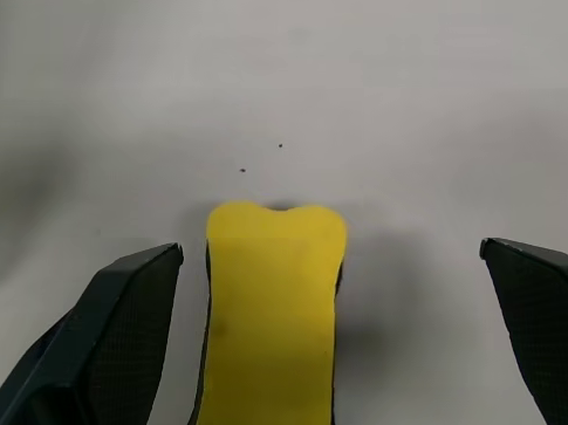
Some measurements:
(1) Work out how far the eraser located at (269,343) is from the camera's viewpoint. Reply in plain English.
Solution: Maybe 10.1 centimetres.
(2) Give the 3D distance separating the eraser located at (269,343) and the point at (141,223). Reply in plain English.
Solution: Around 4.9 centimetres.
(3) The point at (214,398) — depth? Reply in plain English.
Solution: Roughly 9.3 centimetres.
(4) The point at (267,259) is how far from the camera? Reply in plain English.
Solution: 10.9 centimetres or so.
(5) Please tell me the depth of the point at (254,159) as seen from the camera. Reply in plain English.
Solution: Approximately 13.3 centimetres.
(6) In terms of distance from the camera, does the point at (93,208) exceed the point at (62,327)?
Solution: Yes.
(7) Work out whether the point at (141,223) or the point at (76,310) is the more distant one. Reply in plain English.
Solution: Farther: the point at (141,223)
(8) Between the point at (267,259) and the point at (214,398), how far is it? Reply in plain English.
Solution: Approximately 3.3 centimetres.
